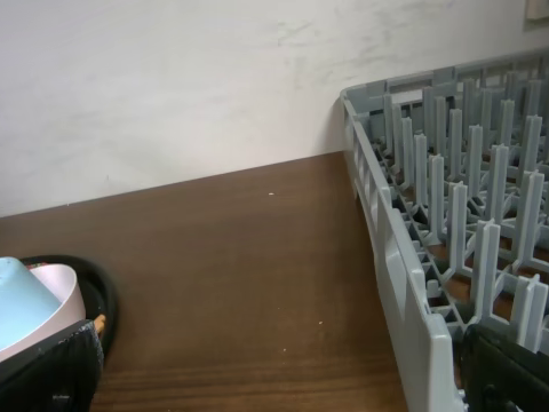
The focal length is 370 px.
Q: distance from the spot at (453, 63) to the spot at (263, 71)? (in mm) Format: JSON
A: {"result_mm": 278}
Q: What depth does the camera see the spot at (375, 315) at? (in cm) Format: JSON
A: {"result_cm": 30.8}
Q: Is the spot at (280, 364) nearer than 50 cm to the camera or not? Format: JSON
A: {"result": true}
